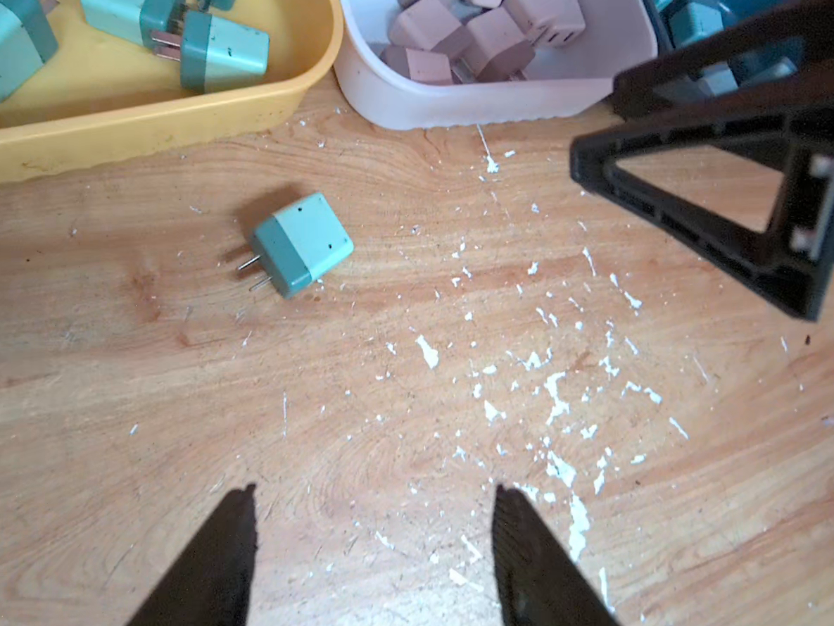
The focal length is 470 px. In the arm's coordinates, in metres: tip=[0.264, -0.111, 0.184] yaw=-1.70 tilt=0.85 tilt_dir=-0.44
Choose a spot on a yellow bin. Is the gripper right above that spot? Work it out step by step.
Yellow bin: at (95, 156)
Going straight down, the gripper lands at: (259, 452)
Gap right in the picture ≈ -0.095 m
Gap up in the picture ≈ 0.133 m
Picture right, in the arm's axes = (cos(yaw), sin(yaw)) = (cos(-1.70), sin(-1.70)) = (-0.129, -0.992)
Picture up, in the arm's axes = (-sin(yaw), cos(yaw)) = (0.992, -0.129)
Move = gap right × picture right + gap up × picture up = -0.095 × (-0.129, -0.992) + 0.133 × (0.992, -0.129) = (0.144, 0.077) m
Target = tip + move = (0.264, -0.111) + (0.144, 0.077) = (0.408, -0.034) m
Length of the move = √(0.144² + 0.077²) = 0.163 m
Lined up (within 0.02 m)? 0.163 ≥ 0.02, so no
